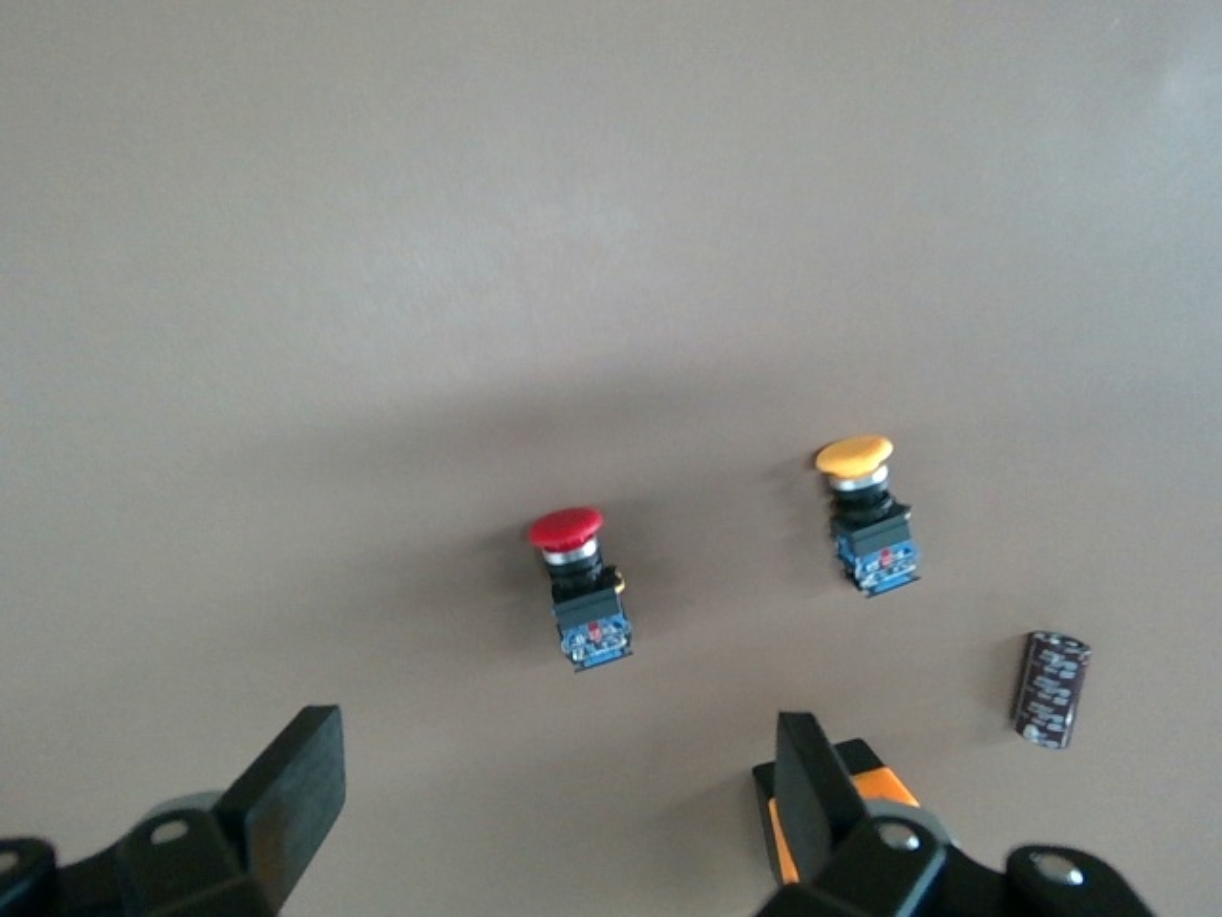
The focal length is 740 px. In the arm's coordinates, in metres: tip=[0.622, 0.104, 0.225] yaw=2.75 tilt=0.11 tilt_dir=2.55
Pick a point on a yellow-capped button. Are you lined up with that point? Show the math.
Yellow-capped button: pixel (850, 459)
Where the gripper would land: (544, 516)
Gap right in the image ≈ 0.159 m
Gap up in the image ≈ 0.029 m
Image right, in the arm's axes = (cos(yaw), sin(yaw)) = (cos(2.75), sin(2.75)) = (-0.924, 0.382)
Image up, in the arm's axes = (-sin(yaw), cos(yaw)) = (-0.382, -0.924)
Move = gap right × image right + gap up × image up = 0.159 × (-0.924, 0.382) + 0.029 × (-0.382, -0.924) = (-0.158, 0.034) m
Goal = tip + move = (0.622, 0.104) + (-0.158, 0.034) = (0.464, 0.138) m
Distance to move = √((-0.158)² + 0.034²) = 0.162 m
Lined up (within 0.02 m)? 0.162 ≥ 0.02, so no
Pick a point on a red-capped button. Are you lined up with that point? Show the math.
Red-capped button: pixel (566, 530)
Where the gripper would land: (544, 516)
Gap right in the image ≈ 0.011 m
Gap up in the image ≈ -0.004 m
Image right, in the arm's axes = (cos(yaw), sin(yaw)) = (cos(2.75), sin(2.75)) = (-0.924, 0.382)
Image up, in the arm's axes = (-sin(yaw), cos(yaw)) = (-0.382, -0.924)
Move = gap right × image right + gap up × image up = 0.011 × (-0.924, 0.382) + (-0.004) × (-0.382, -0.924) = (-0.009, 0.008) m
Goal = tip + move = (0.622, 0.104) + (-0.009, 0.008) = (0.613, 0.112) m
Distance to move = √((-0.009)² + 0.008²) = 0.012 m
Lined up (within 0.02 m)? 0.012 < 0.02, so yes
